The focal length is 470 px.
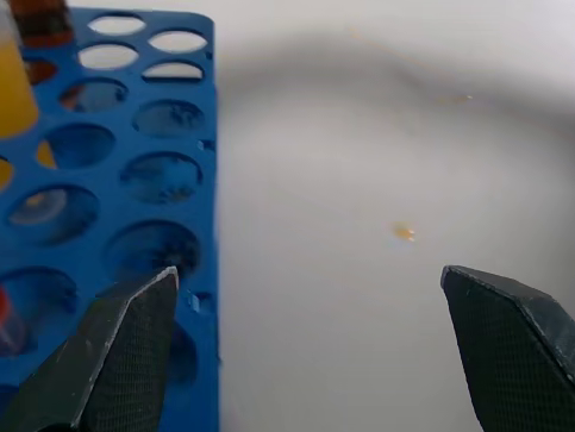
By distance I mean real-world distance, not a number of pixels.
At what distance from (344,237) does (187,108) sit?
85 millimetres

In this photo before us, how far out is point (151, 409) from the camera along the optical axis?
0.256ft

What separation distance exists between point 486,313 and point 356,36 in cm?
29.6

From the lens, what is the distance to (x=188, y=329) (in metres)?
0.116

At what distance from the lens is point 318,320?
0.551ft

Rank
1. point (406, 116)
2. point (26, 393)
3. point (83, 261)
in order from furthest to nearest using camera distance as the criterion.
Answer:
point (406, 116), point (83, 261), point (26, 393)

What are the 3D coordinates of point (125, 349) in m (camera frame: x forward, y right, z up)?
(0.069, -0.025, -0.020)

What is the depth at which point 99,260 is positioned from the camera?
0.431 feet

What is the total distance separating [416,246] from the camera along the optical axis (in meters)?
0.200

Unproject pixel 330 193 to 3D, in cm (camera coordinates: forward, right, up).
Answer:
(22.0, 1.9, 1.0)

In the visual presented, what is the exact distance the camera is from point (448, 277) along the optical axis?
106mm

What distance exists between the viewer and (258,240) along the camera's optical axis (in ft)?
0.636

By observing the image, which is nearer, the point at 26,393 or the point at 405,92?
the point at 26,393

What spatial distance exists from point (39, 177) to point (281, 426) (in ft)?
0.372

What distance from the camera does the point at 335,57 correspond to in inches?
12.50

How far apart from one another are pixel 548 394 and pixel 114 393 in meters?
0.061

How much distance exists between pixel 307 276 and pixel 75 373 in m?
0.128

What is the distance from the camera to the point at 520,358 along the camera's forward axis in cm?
7.3

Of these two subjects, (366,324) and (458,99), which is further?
(458,99)

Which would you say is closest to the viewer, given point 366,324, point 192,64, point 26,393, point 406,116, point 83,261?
point 26,393

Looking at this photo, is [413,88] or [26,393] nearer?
[26,393]

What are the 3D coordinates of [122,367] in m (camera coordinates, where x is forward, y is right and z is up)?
(0.067, -0.025, -0.022)
